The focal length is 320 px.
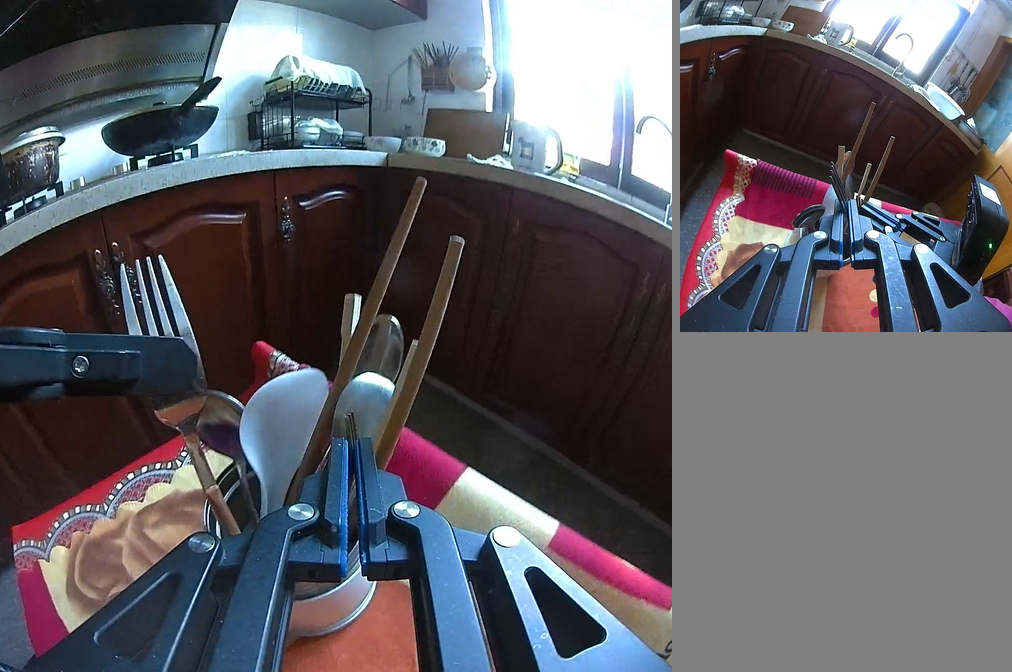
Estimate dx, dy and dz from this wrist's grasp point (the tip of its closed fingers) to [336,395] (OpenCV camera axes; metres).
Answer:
(-0.004, -0.021, 0.025)

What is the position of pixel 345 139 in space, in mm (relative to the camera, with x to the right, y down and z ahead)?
(34, -811, 1139)

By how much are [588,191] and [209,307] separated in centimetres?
92.3

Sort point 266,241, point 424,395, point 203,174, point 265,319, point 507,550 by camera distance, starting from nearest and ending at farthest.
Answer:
point 507,550 < point 203,174 < point 266,241 < point 265,319 < point 424,395

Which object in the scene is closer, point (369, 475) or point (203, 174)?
point (369, 475)

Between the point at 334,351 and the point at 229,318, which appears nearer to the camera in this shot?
the point at 229,318

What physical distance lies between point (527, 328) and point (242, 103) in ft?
4.199

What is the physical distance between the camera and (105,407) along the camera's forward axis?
0.584 meters

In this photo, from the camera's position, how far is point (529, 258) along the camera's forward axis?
686 millimetres

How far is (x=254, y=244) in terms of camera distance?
72.5 cm

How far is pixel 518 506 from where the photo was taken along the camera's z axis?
0.189m

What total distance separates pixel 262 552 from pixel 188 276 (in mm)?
680

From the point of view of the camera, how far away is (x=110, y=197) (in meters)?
0.434

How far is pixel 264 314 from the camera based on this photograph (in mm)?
835

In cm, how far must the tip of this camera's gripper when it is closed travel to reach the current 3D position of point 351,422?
1.9

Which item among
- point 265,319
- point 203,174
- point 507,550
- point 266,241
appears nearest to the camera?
point 507,550

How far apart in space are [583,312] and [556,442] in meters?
0.426

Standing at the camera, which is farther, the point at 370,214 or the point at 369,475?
the point at 370,214

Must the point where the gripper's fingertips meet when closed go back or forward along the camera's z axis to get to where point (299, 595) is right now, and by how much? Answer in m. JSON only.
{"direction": "back", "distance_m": 0.020}

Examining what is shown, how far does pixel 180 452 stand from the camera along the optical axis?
30.9cm

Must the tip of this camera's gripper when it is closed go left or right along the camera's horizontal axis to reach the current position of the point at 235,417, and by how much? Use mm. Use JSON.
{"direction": "left", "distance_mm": 51}

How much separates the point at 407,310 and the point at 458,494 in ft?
2.921

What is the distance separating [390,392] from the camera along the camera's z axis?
0.152 metres

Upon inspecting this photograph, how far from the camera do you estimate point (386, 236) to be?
98.2cm

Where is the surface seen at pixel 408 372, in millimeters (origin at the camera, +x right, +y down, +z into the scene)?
(28, 14, 121)

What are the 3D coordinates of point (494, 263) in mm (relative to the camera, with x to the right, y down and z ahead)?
(422, -204, 768)

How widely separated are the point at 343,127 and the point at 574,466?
1647mm
